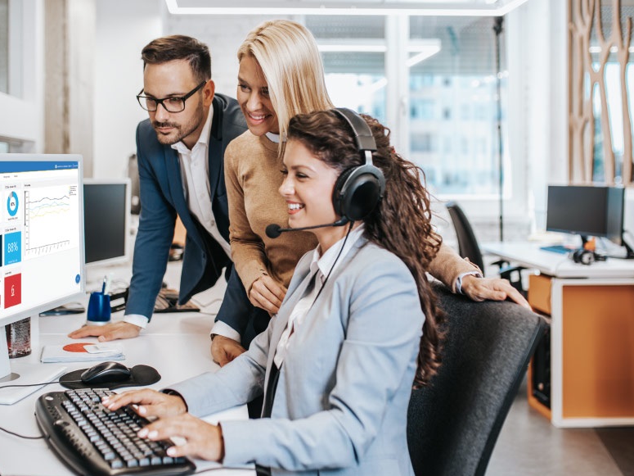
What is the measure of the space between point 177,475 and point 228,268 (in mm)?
1187

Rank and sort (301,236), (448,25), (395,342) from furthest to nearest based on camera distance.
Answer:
(448,25)
(301,236)
(395,342)

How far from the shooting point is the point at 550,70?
501 cm

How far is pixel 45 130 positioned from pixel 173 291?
3.00 ft

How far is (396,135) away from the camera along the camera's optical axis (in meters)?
5.15

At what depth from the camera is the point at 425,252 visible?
3.92ft

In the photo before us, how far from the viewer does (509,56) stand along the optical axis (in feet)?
17.2

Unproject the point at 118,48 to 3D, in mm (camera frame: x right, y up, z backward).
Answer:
(-1217, 1157, -3970)

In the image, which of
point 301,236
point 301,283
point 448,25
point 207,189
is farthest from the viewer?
point 448,25

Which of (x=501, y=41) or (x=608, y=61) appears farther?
(x=501, y=41)

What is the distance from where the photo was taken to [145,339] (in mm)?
1682

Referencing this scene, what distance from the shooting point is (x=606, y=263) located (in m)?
3.25

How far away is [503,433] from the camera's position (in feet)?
9.90

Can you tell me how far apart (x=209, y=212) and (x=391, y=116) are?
11.4 ft

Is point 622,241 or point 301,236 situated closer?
point 301,236

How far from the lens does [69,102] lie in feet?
9.00

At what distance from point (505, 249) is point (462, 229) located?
0.49 metres

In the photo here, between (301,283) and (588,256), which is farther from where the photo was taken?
(588,256)

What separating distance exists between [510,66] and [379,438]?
15.6ft

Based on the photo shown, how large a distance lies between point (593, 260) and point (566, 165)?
180cm

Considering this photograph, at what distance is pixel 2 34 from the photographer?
2428 mm

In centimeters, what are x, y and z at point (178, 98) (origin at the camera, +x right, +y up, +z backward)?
(-36, 36, -167)

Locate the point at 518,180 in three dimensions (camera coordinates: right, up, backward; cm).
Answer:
(162, 46, -526)
